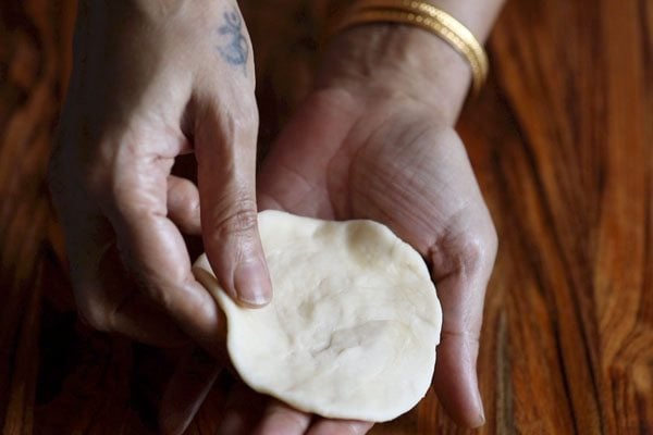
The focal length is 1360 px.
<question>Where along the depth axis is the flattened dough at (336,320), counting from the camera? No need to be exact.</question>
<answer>Approx. 466 millimetres.</answer>
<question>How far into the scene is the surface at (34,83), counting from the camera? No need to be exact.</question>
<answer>Approx. 603 millimetres.</answer>
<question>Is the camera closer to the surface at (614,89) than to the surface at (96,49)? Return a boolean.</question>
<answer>False</answer>
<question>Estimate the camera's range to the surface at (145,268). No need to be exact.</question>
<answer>Approx. 439 millimetres.</answer>
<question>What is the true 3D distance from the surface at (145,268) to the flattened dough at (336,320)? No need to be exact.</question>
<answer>Approx. 70 millimetres.</answer>
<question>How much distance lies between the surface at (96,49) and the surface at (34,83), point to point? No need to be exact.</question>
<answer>Approx. 160 millimetres.</answer>
